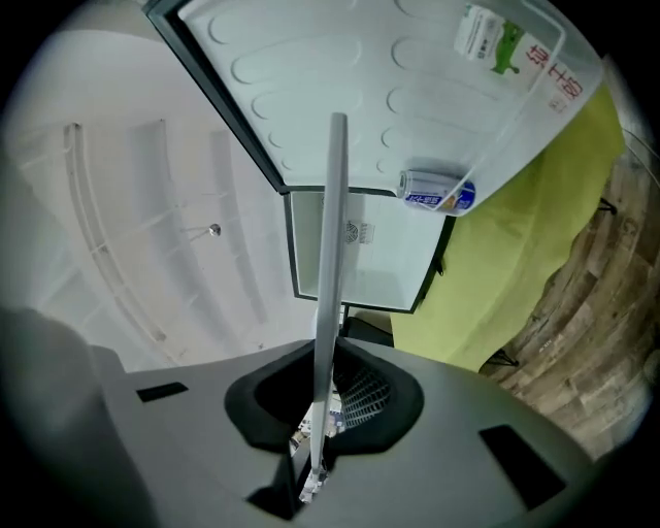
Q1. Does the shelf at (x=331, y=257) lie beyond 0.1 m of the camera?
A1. No

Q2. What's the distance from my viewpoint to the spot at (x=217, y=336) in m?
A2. 2.81

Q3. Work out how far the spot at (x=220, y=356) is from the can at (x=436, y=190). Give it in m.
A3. 4.38

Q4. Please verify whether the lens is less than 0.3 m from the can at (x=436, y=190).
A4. Yes

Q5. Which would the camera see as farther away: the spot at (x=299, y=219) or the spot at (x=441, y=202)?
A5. spot at (x=299, y=219)

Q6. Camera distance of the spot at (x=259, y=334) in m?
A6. 3.99

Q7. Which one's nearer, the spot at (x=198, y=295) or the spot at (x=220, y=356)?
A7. spot at (x=198, y=295)

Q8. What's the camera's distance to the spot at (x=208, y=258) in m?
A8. 2.57

